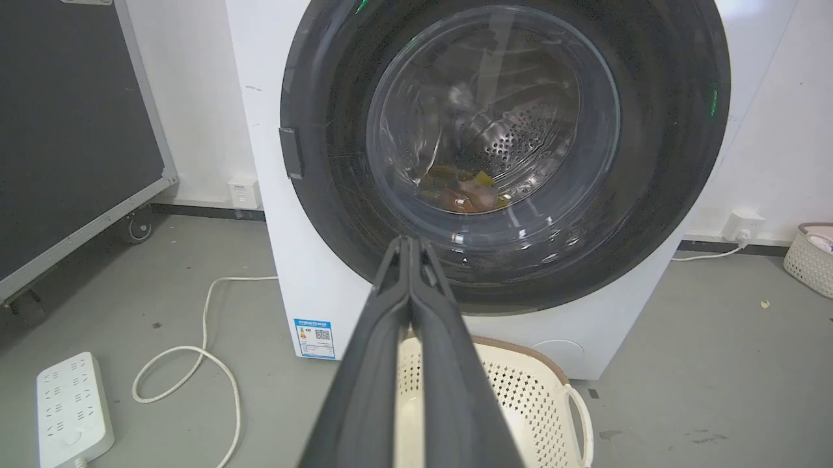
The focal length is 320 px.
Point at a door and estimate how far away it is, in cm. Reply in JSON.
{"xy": [325, 214], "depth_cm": 42.7}
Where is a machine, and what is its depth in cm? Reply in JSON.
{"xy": [382, 212], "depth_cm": 44.8}
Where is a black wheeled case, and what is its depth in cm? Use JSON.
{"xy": [71, 130], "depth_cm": 70.9}
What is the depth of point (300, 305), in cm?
56.4
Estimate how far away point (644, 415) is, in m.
0.598
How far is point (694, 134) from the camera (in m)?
0.330
